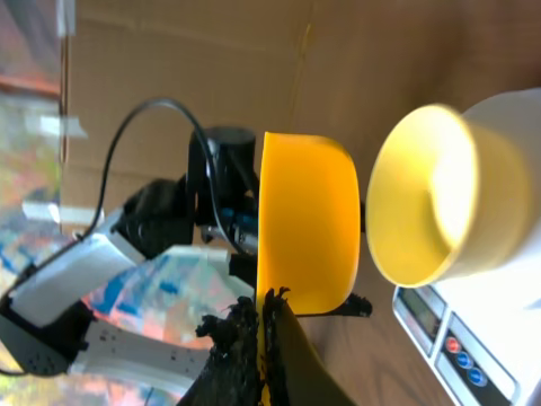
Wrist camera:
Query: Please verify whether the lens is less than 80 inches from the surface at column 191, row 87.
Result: Yes.
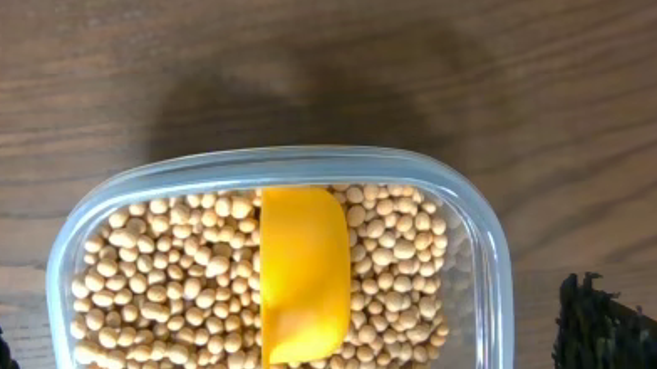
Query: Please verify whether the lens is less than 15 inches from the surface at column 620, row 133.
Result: Yes.
